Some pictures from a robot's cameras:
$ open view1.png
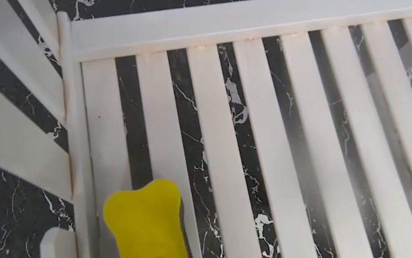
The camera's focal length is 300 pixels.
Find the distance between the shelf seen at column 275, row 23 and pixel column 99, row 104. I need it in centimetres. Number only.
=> 11.6
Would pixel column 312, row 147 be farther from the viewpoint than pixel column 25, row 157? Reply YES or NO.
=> YES
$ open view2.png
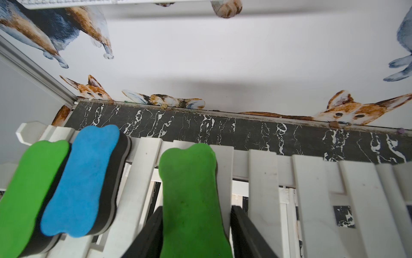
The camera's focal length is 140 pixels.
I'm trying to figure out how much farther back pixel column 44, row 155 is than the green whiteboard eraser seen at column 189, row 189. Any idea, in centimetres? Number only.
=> 2.4
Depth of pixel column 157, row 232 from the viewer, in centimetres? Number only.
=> 7.0
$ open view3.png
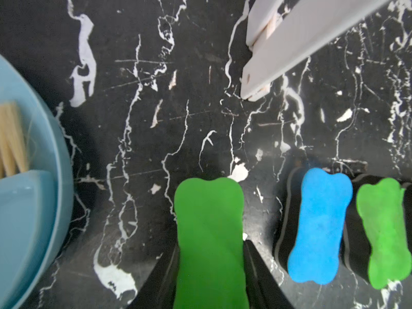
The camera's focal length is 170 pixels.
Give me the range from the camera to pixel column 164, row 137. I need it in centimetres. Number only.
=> 11.4
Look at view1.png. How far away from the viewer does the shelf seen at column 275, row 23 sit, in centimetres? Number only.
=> 19.7
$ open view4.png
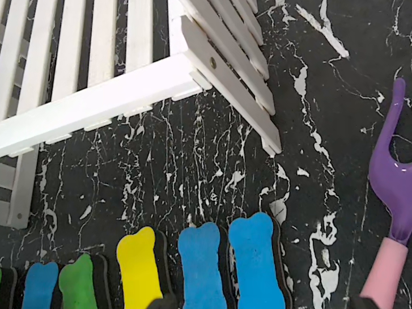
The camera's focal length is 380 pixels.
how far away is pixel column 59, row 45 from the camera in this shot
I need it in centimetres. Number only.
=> 29.3
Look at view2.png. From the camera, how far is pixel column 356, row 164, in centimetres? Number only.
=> 10.1
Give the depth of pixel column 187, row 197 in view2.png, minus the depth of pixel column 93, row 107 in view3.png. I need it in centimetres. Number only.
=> -2.4
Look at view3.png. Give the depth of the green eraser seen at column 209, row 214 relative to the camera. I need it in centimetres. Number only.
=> 9.0
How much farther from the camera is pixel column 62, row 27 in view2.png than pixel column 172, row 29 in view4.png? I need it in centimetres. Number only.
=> 12.4
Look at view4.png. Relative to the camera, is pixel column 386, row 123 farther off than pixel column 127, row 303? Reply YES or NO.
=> NO
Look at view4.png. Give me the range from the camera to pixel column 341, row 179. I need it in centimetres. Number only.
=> 29.8
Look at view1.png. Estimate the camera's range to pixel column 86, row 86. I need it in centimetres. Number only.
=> 18.4
